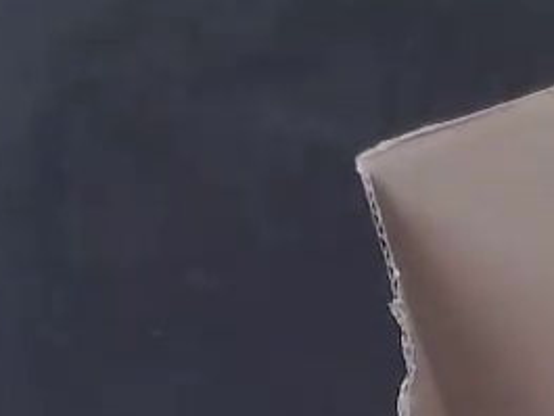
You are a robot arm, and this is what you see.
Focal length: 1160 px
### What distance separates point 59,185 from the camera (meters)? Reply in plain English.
From where the picture was taken, point 59,185 is about 0.516 m away.

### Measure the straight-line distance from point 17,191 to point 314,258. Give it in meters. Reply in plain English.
Point 17,191 and point 314,258 sit about 0.141 m from each other.

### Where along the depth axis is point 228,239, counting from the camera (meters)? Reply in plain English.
The estimated depth of point 228,239 from the camera is 0.488 m.

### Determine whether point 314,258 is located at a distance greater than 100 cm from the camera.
No

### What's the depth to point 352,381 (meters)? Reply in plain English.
The camera is separated from point 352,381 by 0.434 m.

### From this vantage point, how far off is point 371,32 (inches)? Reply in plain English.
Point 371,32 lies at roughly 23.3 in from the camera.

